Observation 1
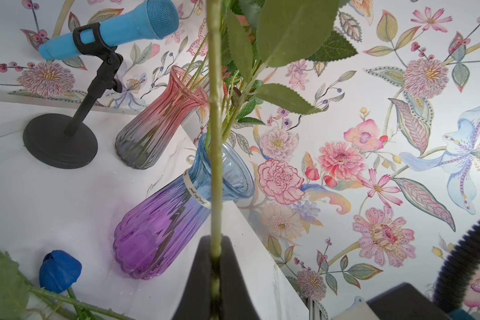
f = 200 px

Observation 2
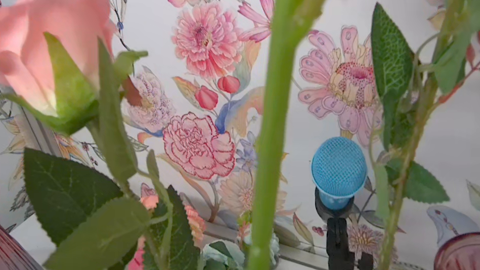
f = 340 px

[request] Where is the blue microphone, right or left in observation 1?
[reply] left
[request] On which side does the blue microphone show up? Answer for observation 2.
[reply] right
